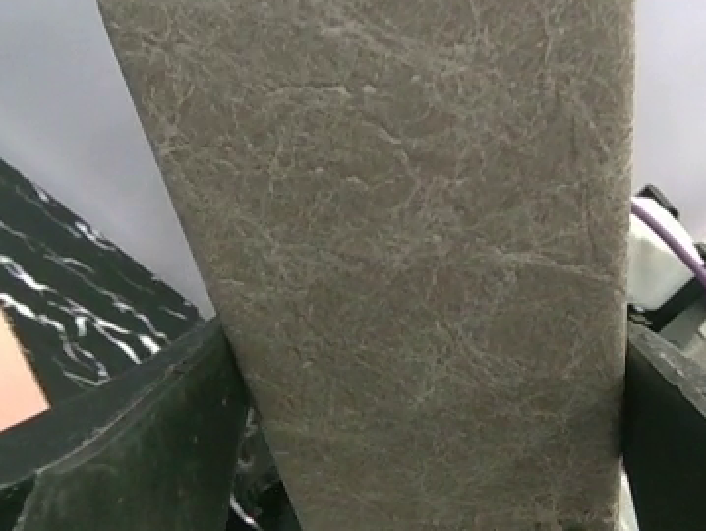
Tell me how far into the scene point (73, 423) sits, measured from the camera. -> ~9.5 cm
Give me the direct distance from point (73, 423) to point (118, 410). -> ~0.6 cm
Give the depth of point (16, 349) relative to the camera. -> ~54.4 cm
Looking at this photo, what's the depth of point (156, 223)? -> ~77.5 cm
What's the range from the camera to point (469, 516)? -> ~14.4 cm
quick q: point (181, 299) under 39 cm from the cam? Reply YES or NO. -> NO
